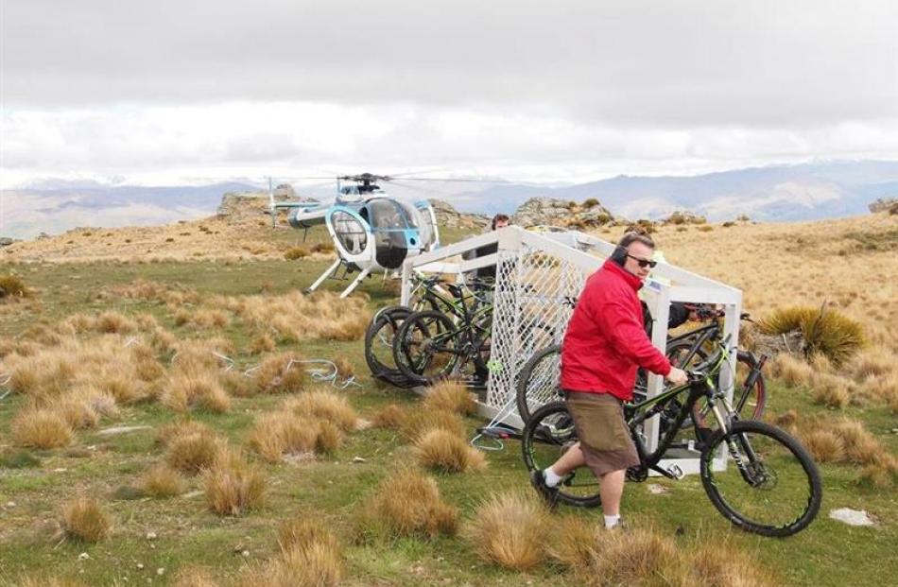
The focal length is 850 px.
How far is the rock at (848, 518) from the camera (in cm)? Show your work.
Endpoints: (828, 514), (874, 521)
Real size ≈ 35.8 cm
Size in the image = sqrt((874 - 828)^2 + (521 - 514)^2) = 47 px
Depth = focal length * real size / size in the image = 850 * 35.8 / 47 = 647.4 cm
